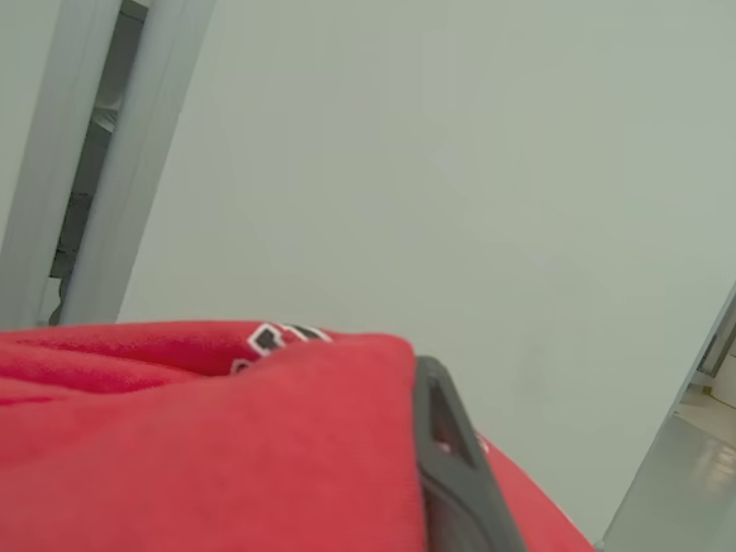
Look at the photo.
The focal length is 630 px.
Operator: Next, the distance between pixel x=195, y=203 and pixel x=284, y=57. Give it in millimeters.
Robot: Around 129mm.
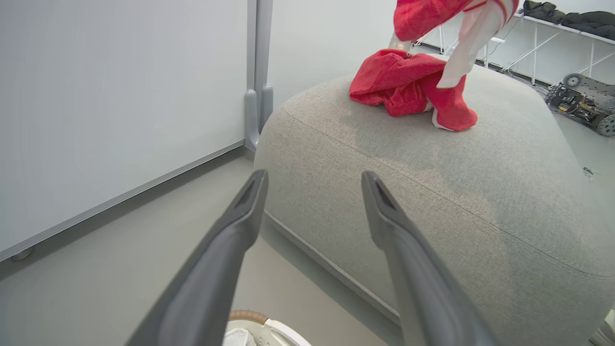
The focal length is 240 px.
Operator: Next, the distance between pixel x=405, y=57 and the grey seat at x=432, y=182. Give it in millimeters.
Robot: Around 193mm.
